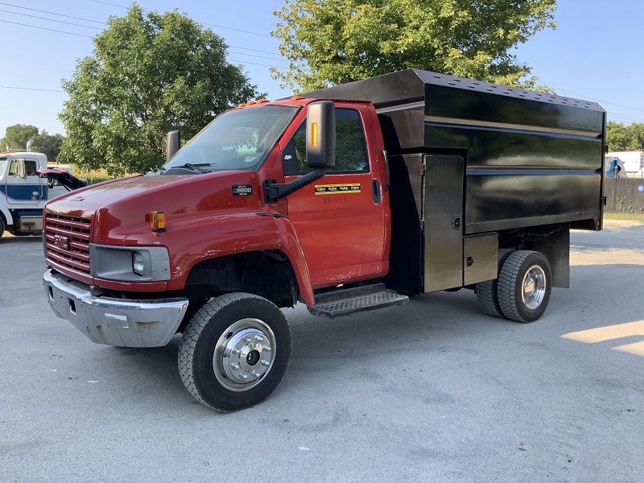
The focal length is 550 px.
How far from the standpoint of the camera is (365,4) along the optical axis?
12.4m

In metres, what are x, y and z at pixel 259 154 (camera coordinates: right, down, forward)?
(-0.51, -0.70, 4.46)

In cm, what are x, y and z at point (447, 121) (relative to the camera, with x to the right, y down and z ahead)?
(122, -117, 532)

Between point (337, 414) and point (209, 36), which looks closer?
point (337, 414)

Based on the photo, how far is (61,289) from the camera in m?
4.17

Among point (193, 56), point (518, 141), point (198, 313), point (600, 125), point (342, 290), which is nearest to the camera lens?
point (198, 313)

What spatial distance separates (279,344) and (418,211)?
1.93 m

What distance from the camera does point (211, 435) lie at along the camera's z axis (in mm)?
3688

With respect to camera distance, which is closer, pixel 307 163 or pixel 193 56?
pixel 307 163

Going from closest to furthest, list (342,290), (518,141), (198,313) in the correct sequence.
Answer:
(198,313)
(342,290)
(518,141)

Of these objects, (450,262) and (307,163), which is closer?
(307,163)

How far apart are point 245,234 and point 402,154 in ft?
6.73

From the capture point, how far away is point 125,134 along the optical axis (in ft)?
60.3

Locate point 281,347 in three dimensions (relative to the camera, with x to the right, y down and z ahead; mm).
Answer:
(-318, 829, 4293)

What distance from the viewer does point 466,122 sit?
5.54 metres

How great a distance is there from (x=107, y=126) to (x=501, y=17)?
13.0 m

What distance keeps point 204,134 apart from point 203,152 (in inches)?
16.7

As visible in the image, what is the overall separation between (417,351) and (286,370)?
1.67 m

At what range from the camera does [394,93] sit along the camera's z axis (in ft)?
17.4

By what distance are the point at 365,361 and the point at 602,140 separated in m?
4.80

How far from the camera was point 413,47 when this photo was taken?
1184 centimetres

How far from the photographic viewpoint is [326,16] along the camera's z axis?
41.8 ft

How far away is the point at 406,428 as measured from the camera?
377 cm
